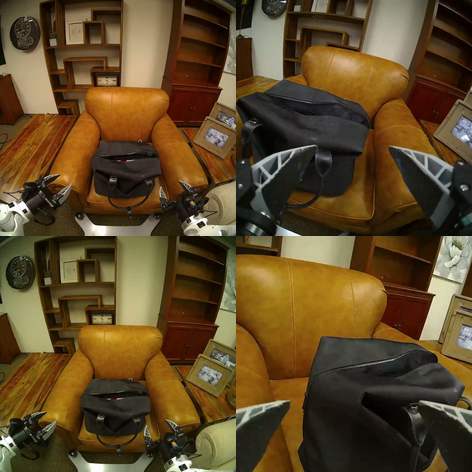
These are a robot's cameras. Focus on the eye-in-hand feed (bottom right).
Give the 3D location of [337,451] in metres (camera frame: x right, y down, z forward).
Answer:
(-0.028, 0.171, 0.339)

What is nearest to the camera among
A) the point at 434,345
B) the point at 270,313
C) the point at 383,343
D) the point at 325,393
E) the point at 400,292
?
the point at 325,393

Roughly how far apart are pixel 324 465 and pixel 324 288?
0.69 m

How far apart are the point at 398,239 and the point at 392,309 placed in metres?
0.81

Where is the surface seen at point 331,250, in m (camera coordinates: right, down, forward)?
(-0.208, -0.979, 1.804)

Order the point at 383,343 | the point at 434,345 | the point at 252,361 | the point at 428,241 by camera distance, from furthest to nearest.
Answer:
1. the point at 428,241
2. the point at 434,345
3. the point at 252,361
4. the point at 383,343

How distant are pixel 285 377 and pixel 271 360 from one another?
0.09 m

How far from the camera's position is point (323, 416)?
0.34m

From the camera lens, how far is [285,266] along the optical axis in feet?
2.56

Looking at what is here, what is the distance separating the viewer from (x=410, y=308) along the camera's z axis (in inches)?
81.54

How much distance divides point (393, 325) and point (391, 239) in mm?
924

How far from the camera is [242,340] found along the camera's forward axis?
0.63m

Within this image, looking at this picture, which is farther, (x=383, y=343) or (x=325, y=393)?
(x=383, y=343)

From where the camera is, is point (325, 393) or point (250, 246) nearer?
point (325, 393)

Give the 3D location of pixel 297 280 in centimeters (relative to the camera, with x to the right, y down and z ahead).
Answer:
(-22.8, -29.8, 78.5)

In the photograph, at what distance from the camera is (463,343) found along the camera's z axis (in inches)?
39.91

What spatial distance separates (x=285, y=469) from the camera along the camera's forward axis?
0.32 metres

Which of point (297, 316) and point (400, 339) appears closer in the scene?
point (297, 316)

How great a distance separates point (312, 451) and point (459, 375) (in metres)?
0.61

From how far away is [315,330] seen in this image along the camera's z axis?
31.85 inches

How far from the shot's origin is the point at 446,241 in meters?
2.38

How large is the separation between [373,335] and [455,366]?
1.409 feet

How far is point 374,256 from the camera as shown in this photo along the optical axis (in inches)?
79.65
